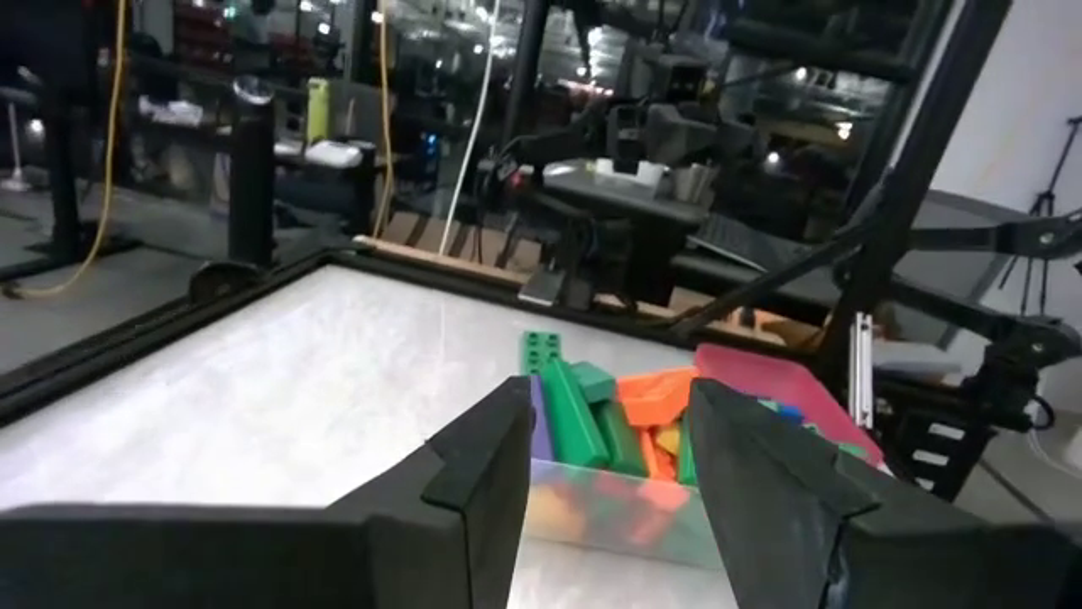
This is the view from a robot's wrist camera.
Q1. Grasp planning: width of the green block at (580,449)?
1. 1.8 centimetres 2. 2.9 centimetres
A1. 2

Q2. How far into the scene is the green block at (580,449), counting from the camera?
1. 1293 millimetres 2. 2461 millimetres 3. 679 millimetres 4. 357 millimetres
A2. 4

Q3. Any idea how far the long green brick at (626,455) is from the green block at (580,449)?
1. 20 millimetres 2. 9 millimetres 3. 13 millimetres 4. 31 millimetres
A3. 4

